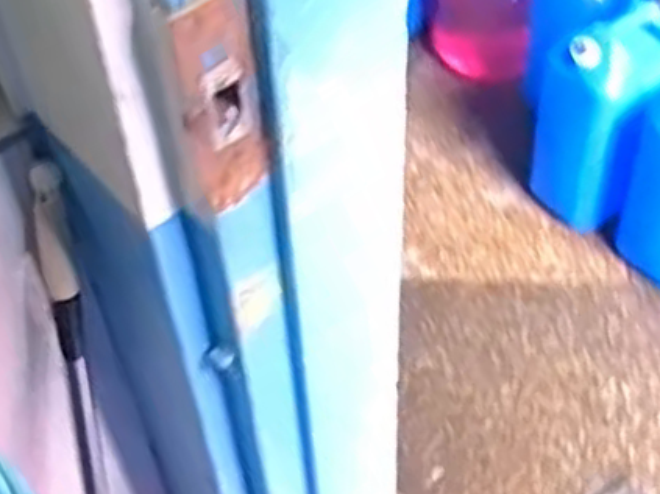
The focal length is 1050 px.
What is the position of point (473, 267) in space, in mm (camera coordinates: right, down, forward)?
(261, 37, 1899)

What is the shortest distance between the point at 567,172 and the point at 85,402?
1.233m

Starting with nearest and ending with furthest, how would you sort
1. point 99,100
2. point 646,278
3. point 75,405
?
1. point 99,100
2. point 75,405
3. point 646,278

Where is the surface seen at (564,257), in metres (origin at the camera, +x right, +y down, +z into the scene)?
(0.426, 0.020, 1.900)

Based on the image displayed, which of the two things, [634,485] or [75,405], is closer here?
[75,405]

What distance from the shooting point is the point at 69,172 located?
717mm

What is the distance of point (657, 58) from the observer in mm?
1741

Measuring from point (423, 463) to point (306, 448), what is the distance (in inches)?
33.20

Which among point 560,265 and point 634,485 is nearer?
point 634,485

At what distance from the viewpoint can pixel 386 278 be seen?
0.780m

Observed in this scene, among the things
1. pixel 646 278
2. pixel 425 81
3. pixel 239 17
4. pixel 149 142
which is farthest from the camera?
pixel 425 81

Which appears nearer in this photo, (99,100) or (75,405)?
(99,100)

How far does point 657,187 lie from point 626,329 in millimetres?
253

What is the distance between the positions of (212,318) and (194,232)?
8.2 cm

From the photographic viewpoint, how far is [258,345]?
73.3cm

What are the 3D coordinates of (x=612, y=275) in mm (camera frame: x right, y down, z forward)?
(504, 50, 1861)

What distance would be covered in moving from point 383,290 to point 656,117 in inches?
40.11

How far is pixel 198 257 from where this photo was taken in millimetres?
662

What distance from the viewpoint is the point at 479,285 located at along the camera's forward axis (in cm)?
187.4

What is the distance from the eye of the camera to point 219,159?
571 millimetres

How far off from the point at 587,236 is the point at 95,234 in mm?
1339

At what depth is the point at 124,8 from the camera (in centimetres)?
49.3

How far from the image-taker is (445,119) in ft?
6.969
